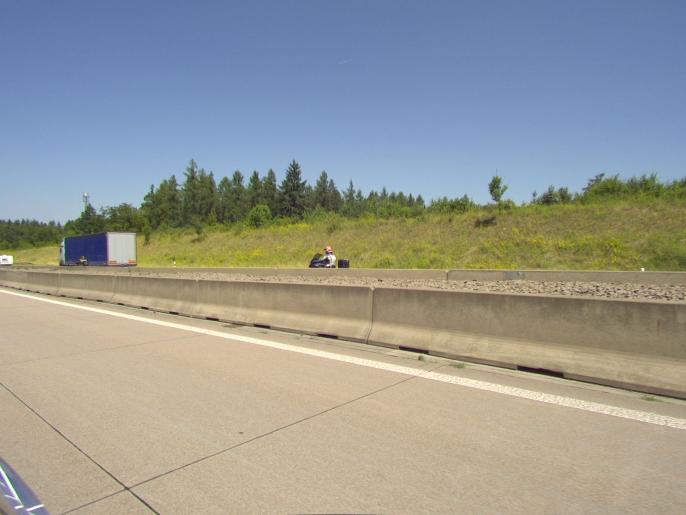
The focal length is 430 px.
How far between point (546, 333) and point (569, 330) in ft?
0.93

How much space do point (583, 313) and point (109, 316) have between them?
462 inches

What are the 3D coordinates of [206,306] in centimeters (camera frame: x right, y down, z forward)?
(-360, 127, 1128)

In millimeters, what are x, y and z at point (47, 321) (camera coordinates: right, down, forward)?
(-7671, 1613, 11074)

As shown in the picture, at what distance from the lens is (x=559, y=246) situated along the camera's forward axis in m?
28.6

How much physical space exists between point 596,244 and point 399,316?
24.9 m

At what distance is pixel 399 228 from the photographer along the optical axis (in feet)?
135

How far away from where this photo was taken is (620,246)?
85.5 ft

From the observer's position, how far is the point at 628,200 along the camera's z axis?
1232 inches

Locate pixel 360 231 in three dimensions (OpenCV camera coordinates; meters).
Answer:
(1.79, -2.64, 44.26)

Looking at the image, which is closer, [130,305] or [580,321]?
[580,321]

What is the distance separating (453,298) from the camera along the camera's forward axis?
6.68m

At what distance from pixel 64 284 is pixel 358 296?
1702 centimetres

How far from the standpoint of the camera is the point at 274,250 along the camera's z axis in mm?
48637

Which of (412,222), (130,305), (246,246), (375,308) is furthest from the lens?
(246,246)

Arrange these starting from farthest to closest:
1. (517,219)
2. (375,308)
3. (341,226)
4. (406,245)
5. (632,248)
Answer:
1. (341,226)
2. (406,245)
3. (517,219)
4. (632,248)
5. (375,308)

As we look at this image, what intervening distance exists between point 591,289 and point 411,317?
2837 mm

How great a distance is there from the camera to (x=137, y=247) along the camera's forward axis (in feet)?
125

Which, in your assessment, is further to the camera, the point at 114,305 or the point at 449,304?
the point at 114,305

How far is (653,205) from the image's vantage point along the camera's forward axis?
28.5m

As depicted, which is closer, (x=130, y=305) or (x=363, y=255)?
(x=130, y=305)

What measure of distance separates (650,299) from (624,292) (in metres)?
0.38

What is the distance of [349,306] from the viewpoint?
322 inches
